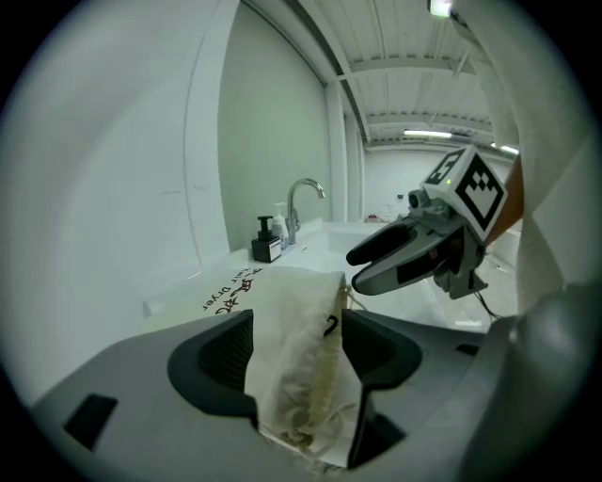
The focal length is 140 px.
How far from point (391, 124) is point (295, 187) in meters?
3.99

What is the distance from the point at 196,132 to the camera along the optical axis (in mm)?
257

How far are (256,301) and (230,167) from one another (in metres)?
0.57

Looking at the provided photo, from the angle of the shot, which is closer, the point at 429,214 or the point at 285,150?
the point at 429,214

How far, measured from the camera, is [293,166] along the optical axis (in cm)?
92.7

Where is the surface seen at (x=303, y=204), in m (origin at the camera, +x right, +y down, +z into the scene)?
(0.012, -0.282, 1.084)

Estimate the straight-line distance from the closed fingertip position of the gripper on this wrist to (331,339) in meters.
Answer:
0.12

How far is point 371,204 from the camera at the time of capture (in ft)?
13.49

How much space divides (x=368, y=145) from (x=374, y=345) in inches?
196.97

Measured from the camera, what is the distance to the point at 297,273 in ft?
0.67

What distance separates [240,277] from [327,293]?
0.494ft

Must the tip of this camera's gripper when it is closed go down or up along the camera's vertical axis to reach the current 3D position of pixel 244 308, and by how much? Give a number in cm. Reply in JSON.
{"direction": "down", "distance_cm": 2.6}

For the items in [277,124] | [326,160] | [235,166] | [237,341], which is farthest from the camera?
[326,160]

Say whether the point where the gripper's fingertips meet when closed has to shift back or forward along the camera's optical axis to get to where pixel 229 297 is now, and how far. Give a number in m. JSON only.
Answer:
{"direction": "forward", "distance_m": 0.066}

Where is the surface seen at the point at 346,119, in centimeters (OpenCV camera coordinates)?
(86.5, -235.3, 216.8)

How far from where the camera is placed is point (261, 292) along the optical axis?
6.81 inches

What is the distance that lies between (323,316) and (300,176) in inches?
41.51

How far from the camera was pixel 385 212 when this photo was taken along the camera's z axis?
390.2cm

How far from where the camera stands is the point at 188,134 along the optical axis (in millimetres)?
243

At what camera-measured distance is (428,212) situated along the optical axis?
0.12 meters

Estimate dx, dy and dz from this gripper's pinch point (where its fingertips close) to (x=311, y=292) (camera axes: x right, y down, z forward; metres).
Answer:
(0.003, 0.004, 0.043)

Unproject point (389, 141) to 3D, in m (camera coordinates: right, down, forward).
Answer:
(2.673, -3.013, 3.367)

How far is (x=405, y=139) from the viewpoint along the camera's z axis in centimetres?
308.3

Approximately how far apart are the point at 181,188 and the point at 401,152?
17.176ft

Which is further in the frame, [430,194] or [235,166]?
[235,166]

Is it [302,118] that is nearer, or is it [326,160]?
[302,118]

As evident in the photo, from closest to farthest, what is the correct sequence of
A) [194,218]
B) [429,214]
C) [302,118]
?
[429,214]
[194,218]
[302,118]
